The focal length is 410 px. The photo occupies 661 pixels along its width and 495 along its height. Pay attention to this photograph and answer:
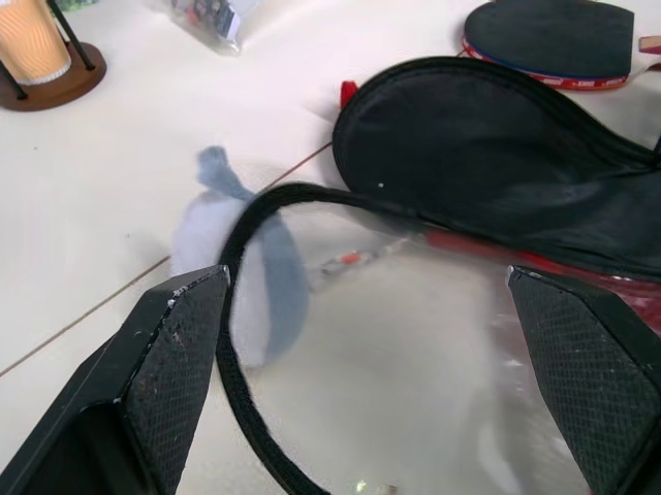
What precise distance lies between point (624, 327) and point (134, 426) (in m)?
0.078

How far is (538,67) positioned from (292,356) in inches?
12.17

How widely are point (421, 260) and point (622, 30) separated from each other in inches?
12.53

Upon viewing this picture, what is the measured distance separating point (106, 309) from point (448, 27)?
1.288ft

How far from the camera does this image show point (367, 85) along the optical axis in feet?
1.046

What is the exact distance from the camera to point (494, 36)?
368 mm

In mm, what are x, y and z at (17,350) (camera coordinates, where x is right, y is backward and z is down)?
(-170, -219, 55)

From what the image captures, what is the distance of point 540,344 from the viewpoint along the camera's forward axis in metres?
0.086

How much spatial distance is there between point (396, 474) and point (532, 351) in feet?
0.377

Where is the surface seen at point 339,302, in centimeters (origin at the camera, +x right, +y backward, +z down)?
(0.5, -22.5, 2.9)

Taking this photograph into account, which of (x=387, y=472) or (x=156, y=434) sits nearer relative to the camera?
(x=156, y=434)

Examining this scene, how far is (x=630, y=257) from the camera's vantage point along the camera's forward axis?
0.228 metres

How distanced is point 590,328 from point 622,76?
349mm

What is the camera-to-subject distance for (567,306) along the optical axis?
76 millimetres

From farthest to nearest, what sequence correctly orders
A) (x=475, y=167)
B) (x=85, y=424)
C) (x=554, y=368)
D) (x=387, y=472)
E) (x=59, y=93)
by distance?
(x=59, y=93) > (x=475, y=167) > (x=387, y=472) > (x=554, y=368) > (x=85, y=424)

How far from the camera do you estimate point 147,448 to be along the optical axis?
0.202 feet

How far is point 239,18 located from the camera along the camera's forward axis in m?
0.374

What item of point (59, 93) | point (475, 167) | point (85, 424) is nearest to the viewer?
point (85, 424)

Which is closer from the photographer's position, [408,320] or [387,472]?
[387,472]

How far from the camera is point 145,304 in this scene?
0.073m

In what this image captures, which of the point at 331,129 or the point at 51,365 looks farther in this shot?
the point at 331,129

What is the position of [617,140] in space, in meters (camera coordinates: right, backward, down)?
(0.200, -0.279, -0.076)

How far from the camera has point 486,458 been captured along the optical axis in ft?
0.586
